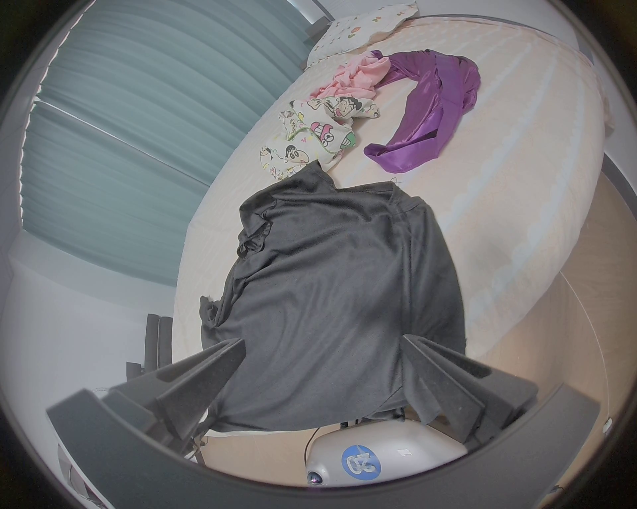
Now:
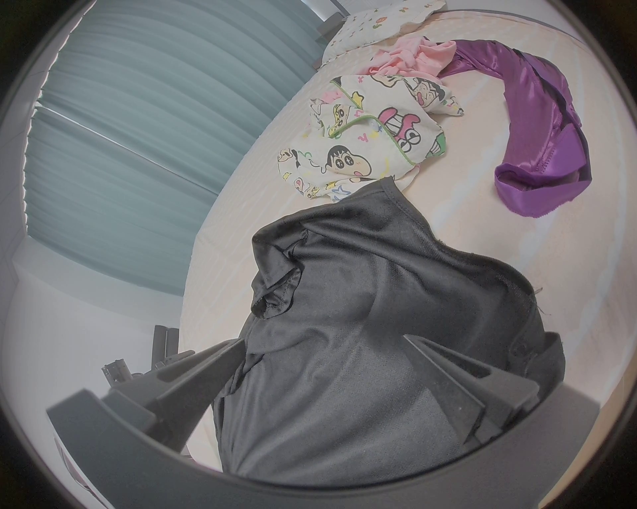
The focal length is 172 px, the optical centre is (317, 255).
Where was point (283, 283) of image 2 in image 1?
[259, 234]
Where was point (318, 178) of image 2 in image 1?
[283, 166]
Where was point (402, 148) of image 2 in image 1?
[323, 144]
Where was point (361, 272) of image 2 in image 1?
[302, 218]
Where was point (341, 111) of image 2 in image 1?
[294, 123]
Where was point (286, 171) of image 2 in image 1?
[265, 162]
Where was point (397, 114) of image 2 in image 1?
[319, 125]
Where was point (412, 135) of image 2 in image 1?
[328, 136]
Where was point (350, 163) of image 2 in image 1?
[297, 155]
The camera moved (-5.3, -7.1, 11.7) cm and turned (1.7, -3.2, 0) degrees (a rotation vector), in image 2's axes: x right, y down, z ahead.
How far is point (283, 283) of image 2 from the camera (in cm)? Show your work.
In image 1: (259, 234)
Lens distortion: small
Corrected for the turn = (259, 234) rotated by (-1.7, 3.2, 0) degrees = (270, 239)
Parallax in y = 239 - 283 = -44 px
Pixels from centre = 239 - 255 = -16 px
Depth = (focal length * move down - pixels from centre * move ahead) / parallax = (172 * (-7.1) - (-16) * 11.7) / (-44) = (-1221.2 - (-187.2)) / (-44) = -1034 / (-44) = 23.5 cm
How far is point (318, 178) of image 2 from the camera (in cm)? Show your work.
In image 1: (283, 166)
Lens distortion: too large to triangulate
Depth by eye ~ 21.6 cm
